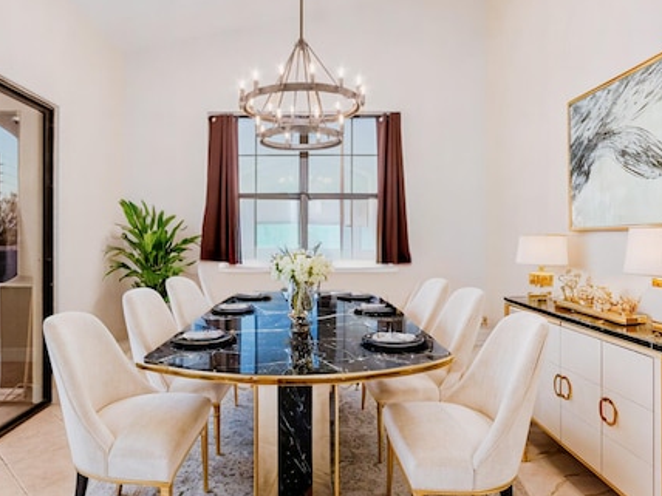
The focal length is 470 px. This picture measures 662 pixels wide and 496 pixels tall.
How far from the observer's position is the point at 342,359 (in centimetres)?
188

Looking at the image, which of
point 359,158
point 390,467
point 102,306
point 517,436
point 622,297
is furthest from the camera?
point 359,158

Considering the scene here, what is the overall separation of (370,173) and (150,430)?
385cm

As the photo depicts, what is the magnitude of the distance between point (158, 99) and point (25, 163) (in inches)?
75.7

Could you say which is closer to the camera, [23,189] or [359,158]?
[23,189]

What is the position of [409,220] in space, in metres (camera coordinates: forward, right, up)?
(5.06, 0.83, 0.30)

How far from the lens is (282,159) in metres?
5.11

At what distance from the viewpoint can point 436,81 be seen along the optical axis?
500 centimetres

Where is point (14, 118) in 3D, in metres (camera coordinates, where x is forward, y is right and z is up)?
(3.12, -2.24, 0.92)

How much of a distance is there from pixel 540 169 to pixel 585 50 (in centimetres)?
96

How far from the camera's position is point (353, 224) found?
519cm

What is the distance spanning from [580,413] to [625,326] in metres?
0.51

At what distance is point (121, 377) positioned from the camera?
7.16 ft

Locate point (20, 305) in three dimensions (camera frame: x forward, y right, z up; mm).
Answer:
(3207, -2227, -409)

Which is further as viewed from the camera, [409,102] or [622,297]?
[409,102]

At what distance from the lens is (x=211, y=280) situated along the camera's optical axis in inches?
194

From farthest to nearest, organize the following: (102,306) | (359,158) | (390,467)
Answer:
(359,158), (102,306), (390,467)

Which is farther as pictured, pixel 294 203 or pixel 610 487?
pixel 294 203

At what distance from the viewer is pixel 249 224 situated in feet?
16.8

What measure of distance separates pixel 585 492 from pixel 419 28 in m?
4.37

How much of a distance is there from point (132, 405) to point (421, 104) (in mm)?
4150

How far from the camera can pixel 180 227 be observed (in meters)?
4.91

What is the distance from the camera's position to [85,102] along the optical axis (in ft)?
13.1
